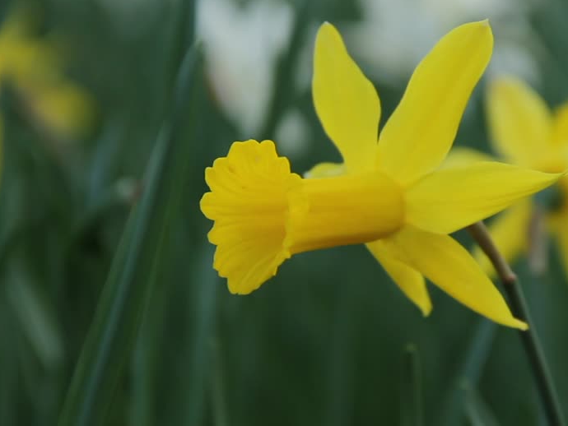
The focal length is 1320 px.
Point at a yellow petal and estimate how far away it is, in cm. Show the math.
Position in the image: (434, 103)
Edges: (393, 177), (485, 20)
Apparent size = sqrt((485 - 393)^2 + (177 - 20)^2) = 182 px
Actual size ≈ 2.7 cm
Distance = focal length * actual size / apparent size = 1320 * 2.7 / 182 = 19.6 cm
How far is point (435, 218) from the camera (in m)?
0.198
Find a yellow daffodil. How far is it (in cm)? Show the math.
Position in the image: (373, 182)
Edges: (210, 231), (558, 174)
Apparent size = sqrt((558 - 210)^2 + (231 - 174)^2) = 353 px
Actual size ≈ 5.3 cm
Distance = focal length * actual size / apparent size = 1320 * 5.3 / 353 = 19.8 cm
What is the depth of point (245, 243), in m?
0.197
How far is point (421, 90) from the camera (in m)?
0.197
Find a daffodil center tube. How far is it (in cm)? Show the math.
Position in the image: (289, 212)
Edges: (208, 217), (402, 204)
Apparent size = sqrt((402 - 208)^2 + (217 - 204)^2) = 194 px
Actual size ≈ 2.9 cm
Distance = focal length * actual size / apparent size = 1320 * 2.9 / 194 = 19.7 cm
